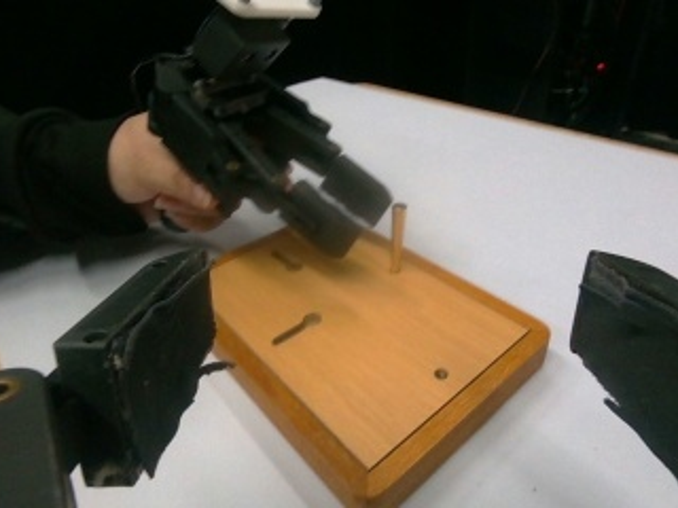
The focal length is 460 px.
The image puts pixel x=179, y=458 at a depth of 19.6 centimeters.
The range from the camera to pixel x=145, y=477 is 18.9 centimeters.
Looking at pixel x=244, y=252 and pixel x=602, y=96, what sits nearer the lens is pixel x=244, y=252.
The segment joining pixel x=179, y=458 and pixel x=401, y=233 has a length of 14.9 centimeters.
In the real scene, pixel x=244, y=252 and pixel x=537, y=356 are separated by 17.3 centimeters, point to point.
